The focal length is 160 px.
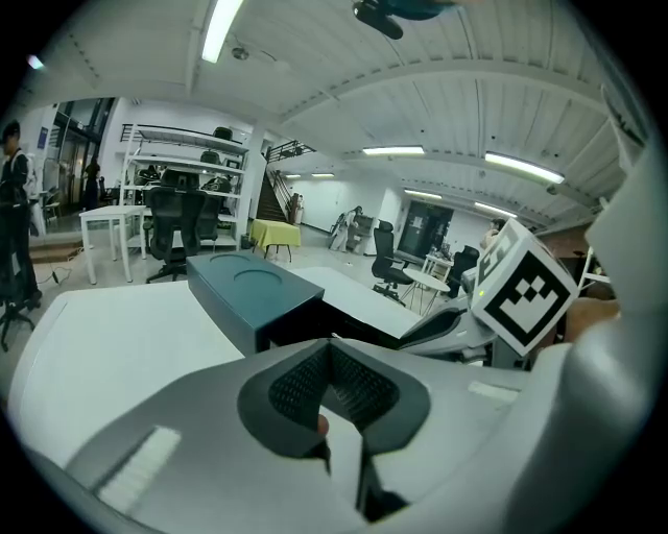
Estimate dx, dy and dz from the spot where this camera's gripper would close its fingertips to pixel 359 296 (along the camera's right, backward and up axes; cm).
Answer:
(7.9, -33.9, -4.2)

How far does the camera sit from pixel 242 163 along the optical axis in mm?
2507

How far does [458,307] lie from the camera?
154mm

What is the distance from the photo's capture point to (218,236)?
107.82 inches

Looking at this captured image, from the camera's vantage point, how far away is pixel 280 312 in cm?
19.2

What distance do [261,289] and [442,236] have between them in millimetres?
6062

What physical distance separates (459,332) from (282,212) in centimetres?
642.2

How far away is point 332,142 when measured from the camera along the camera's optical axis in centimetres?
342.7

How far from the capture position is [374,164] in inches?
161.63

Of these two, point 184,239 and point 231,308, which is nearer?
point 231,308

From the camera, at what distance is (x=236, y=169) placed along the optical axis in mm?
2147

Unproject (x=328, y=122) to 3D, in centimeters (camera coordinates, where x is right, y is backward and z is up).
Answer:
(-2.7, -253.8, 286.8)

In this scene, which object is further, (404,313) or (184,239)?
(184,239)

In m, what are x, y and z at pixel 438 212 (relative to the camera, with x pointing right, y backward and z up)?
(3.771, -4.656, 1.803)

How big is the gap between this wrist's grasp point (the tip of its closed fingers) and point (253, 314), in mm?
120

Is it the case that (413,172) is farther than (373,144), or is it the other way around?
(413,172)

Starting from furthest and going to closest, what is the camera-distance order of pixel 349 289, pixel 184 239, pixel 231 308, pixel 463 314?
pixel 184 239
pixel 349 289
pixel 231 308
pixel 463 314

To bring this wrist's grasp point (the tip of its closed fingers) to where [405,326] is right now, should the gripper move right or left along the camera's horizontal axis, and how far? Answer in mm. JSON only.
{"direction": "right", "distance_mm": 179}

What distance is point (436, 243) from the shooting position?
4843mm

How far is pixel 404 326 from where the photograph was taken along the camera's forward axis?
1.149ft

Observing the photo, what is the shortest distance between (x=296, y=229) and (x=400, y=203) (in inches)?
170.76

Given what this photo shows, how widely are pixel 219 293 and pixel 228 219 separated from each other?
292.9 cm

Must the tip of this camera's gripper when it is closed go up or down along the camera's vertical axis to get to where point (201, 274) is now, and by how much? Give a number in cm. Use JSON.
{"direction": "up", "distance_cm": 3.6}

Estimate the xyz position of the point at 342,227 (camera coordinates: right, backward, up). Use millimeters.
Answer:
(401, -4698, 1111)

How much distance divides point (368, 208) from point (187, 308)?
17.168 ft

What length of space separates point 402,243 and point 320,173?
396.3cm

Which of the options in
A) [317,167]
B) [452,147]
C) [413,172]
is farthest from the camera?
[317,167]
